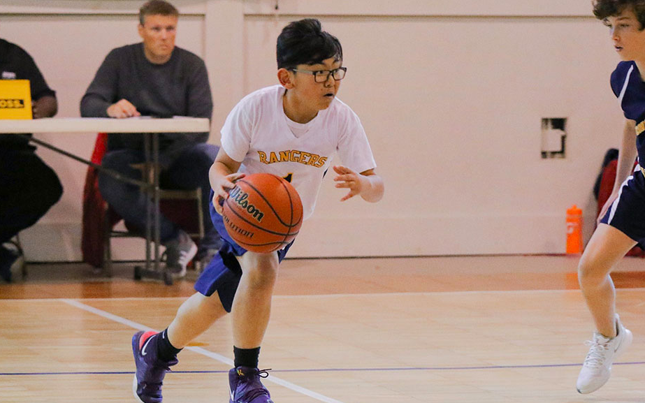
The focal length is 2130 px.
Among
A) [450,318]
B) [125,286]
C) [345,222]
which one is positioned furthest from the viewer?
[345,222]

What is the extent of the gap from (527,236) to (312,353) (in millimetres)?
7200

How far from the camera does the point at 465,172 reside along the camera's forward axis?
618 inches

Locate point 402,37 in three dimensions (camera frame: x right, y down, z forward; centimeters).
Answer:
(58, -119, 1539)

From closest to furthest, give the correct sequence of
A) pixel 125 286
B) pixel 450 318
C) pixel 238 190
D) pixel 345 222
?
pixel 238 190 < pixel 450 318 < pixel 125 286 < pixel 345 222

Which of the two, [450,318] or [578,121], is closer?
[450,318]

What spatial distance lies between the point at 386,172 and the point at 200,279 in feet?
28.7

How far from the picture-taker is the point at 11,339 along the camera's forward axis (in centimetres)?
919

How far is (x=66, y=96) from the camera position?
1468cm

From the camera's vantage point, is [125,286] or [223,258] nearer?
[223,258]

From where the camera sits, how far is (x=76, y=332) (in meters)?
9.54

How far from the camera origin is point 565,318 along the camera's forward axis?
10443mm

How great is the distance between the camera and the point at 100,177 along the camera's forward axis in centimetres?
1310

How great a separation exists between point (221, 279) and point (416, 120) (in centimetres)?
906

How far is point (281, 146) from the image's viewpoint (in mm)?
6564

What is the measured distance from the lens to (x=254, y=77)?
15.1m

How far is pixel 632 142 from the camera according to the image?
756 centimetres

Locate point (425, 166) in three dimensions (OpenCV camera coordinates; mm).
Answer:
(757, -256, 15589)

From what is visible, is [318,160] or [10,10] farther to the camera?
[10,10]

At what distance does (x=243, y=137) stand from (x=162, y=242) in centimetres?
657

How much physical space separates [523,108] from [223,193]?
32.1 ft

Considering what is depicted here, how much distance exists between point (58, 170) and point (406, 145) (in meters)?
2.58

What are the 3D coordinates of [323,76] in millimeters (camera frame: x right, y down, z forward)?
(4, -374, 6366)
